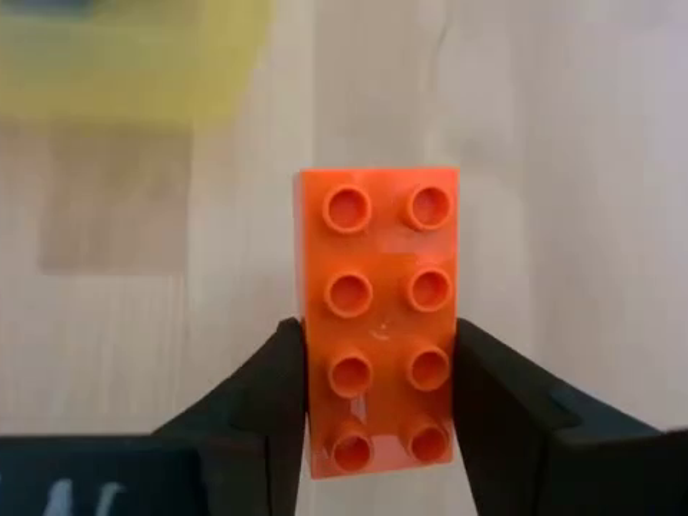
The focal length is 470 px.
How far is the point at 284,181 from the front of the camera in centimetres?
17.5

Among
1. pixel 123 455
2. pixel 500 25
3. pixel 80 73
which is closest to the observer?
pixel 123 455

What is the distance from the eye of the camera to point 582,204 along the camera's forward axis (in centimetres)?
21.2

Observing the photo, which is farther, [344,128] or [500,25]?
[500,25]

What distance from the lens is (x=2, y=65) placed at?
153 millimetres

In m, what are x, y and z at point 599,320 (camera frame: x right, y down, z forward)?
(0.110, 0.027, 0.203)

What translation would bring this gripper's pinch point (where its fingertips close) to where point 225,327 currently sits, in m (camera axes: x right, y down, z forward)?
(-0.047, 0.005, 0.050)

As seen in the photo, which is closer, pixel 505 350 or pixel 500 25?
pixel 505 350

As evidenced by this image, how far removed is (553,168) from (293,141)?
0.12m

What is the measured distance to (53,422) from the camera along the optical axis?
0.457 feet

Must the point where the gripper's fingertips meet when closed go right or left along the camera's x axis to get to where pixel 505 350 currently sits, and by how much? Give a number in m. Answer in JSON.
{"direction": "right", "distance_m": 0.025}

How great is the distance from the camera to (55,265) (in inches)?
5.81

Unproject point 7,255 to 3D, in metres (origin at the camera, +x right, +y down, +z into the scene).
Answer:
(-0.109, -0.001, 0.144)

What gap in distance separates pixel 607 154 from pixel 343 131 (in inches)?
5.07

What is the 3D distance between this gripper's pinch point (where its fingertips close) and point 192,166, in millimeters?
98

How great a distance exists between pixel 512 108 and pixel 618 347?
0.376 feet

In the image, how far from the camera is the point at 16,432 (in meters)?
0.14

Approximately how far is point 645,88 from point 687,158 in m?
0.04

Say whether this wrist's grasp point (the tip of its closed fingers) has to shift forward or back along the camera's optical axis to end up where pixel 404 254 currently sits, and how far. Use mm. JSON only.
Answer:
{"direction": "back", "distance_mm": 20}

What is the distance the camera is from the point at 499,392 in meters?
0.07

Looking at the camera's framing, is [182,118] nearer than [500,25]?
Yes

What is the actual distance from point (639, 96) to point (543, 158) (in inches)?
2.80

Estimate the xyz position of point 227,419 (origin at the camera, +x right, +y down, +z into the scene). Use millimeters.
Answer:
(-16, 22, 61)

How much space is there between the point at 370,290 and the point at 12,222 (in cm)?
12.9

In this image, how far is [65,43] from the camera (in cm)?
16.1

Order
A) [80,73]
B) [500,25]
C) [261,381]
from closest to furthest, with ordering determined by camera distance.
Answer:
[261,381] → [80,73] → [500,25]

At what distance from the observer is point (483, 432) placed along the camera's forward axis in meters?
0.08
